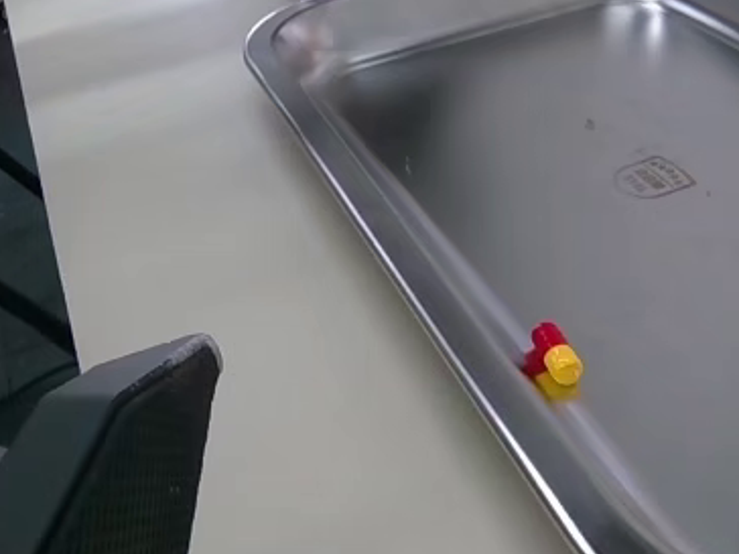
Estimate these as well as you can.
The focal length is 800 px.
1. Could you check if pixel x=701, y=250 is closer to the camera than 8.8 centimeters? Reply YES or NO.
NO
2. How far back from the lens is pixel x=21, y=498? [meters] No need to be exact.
About 0.06 meters
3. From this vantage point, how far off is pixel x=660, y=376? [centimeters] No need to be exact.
About 19 centimeters
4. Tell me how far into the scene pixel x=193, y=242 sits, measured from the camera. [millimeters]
About 260 millimeters
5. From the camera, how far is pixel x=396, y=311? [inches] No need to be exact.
About 9 inches
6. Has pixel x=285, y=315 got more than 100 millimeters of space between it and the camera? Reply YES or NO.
YES
